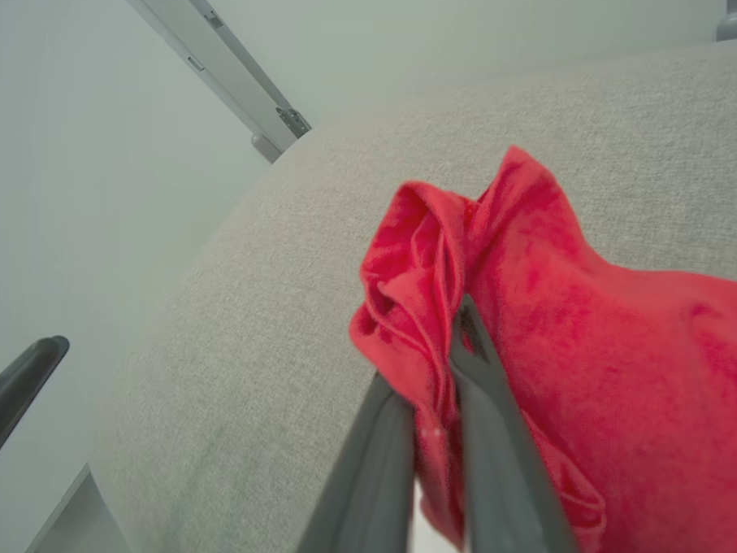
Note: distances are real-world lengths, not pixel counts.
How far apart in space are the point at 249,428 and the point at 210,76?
3.247ft

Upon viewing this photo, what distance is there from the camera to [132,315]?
100.1 centimetres

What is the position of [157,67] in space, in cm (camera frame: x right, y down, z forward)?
(-47.1, -46.8, 94.9)

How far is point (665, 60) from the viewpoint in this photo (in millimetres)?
259

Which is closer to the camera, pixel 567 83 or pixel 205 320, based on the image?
pixel 567 83

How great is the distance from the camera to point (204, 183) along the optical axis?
1.070 meters

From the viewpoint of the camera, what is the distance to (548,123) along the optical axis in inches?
10.83

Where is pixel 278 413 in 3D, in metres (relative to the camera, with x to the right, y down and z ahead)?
(-0.057, 0.088, 0.267)

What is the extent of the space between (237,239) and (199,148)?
69.7 centimetres

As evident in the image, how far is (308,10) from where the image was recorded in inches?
31.43

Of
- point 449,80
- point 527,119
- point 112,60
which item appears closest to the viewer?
point 527,119

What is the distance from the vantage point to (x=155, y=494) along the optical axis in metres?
0.310

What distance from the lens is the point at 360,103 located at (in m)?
0.936

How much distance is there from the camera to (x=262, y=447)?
0.858 ft

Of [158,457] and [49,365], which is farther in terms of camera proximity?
[158,457]

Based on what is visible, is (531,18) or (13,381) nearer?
(13,381)

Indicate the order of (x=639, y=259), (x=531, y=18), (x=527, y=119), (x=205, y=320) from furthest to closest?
(x=531, y=18)
(x=205, y=320)
(x=527, y=119)
(x=639, y=259)

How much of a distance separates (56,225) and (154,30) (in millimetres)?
470

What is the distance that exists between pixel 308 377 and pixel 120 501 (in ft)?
0.672

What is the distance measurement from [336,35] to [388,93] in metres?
0.147

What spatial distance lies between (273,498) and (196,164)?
3.213 feet

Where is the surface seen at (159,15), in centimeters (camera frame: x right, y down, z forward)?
(-45.7, -57.3, 92.1)

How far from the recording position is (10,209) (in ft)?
2.654
